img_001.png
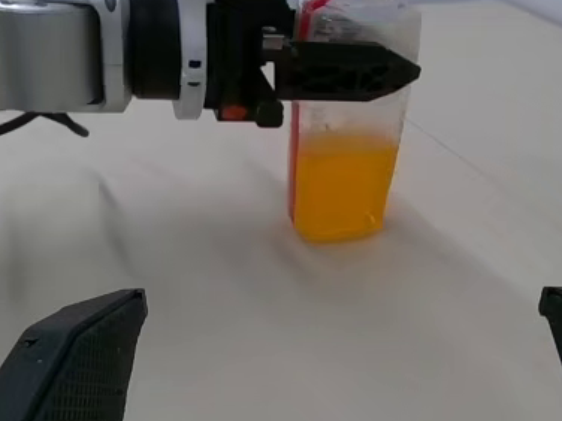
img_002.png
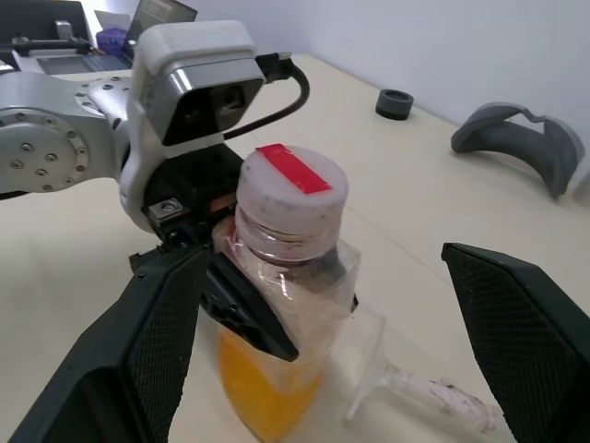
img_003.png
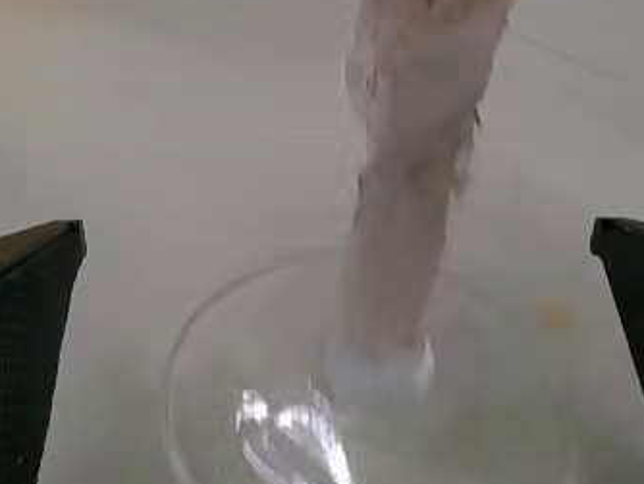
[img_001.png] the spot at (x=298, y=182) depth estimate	0.326 m
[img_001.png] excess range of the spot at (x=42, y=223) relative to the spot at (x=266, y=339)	0.073 m
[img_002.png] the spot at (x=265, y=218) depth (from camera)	0.116 m
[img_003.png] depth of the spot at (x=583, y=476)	0.123 m
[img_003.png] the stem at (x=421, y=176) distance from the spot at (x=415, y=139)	0.006 m
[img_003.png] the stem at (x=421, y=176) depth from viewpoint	0.094 m
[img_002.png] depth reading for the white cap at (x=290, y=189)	0.114 m
